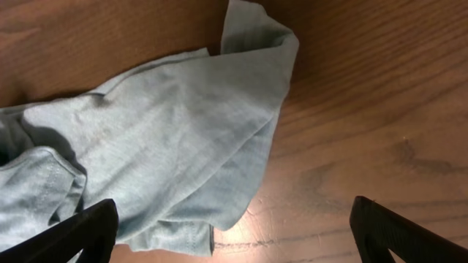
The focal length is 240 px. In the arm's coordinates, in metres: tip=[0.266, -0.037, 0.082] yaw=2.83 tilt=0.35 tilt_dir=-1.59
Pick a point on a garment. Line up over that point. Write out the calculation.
Garment: pixel (155, 143)
Going straight down, the gripper lands at: (244, 164)
Error right in the picture ~ -0.072 m
Error up in the picture ~ 0.016 m
Picture right, in the arm's axes = (cos(yaw), sin(yaw)) = (cos(2.83), sin(2.83)) = (-0.952, 0.307)
Picture up, in the arm's axes = (-sin(yaw), cos(yaw)) = (-0.307, -0.952)
Move = error right * picture right + error up * picture up = -0.072 * (-0.952, 0.307) + 0.016 * (-0.307, -0.952) = (0.064, -0.037) m
Target = tip + move = (0.266, -0.037) + (0.064, -0.037) = (0.330, -0.074) m
Length of the move = sqrt(0.064**2 + (-0.037)**2) = 0.074 m
Lined up before moving (within 0.02 m)? 0.074 >= 0.02, so no
